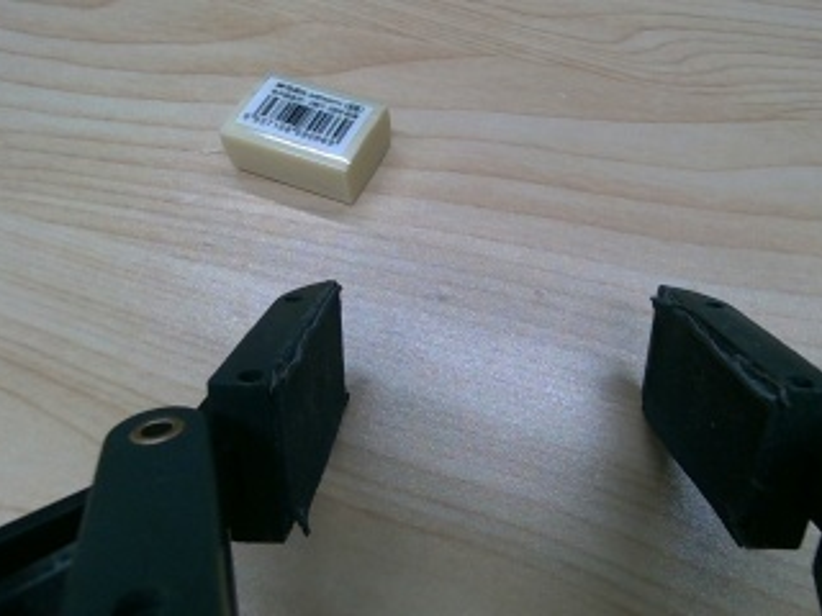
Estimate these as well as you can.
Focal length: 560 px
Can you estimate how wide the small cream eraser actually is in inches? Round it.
1 inch
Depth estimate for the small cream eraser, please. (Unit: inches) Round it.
5 inches
